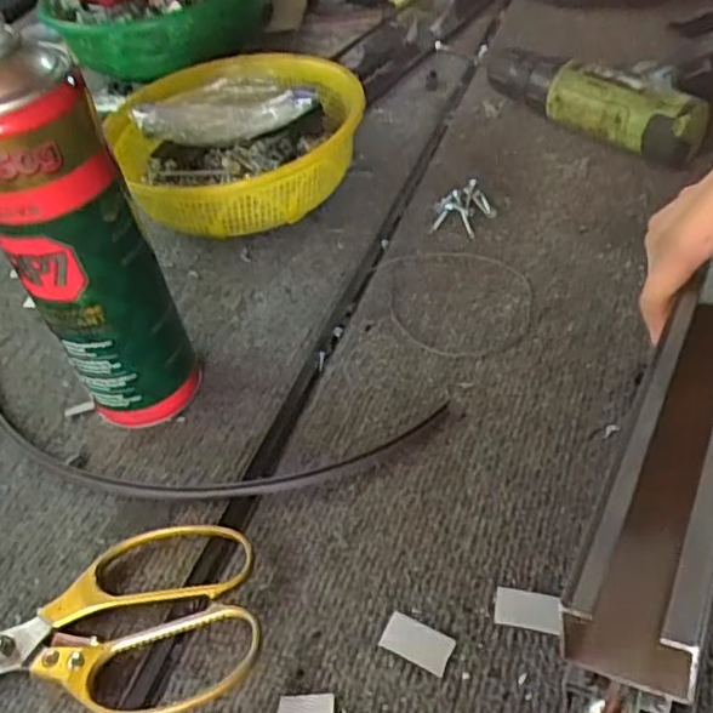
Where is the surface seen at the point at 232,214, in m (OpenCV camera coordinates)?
(-0.084, -0.096, 0.498)

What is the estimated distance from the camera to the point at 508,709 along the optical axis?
0.300m

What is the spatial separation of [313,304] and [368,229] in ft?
0.287

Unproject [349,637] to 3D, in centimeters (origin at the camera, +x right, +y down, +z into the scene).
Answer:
(-0.3, 12.6, 33.0)

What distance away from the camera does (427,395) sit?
0.421 metres

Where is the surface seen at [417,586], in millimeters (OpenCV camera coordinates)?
(29, 107, 343)

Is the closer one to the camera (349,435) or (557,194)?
(349,435)

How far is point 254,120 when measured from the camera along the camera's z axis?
57.2 centimetres

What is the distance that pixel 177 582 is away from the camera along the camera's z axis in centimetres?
35.1

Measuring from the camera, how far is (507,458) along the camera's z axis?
38.7 centimetres

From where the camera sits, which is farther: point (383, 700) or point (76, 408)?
point (76, 408)

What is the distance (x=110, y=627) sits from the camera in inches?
13.39

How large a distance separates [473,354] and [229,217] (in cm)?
19.2

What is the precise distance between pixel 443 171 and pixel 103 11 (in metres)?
0.401

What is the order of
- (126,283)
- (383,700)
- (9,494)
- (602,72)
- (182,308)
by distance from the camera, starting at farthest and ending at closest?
(602,72), (182,308), (9,494), (126,283), (383,700)

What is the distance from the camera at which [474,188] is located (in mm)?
541

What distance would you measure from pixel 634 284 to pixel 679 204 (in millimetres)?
158

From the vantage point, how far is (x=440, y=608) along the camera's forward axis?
0.335 metres

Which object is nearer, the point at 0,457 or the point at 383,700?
the point at 383,700

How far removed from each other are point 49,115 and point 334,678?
269 millimetres

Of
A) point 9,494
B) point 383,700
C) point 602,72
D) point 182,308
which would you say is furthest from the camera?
point 602,72

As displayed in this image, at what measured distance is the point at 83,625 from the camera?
0.339 metres

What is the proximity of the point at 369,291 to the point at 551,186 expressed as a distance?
17.0cm
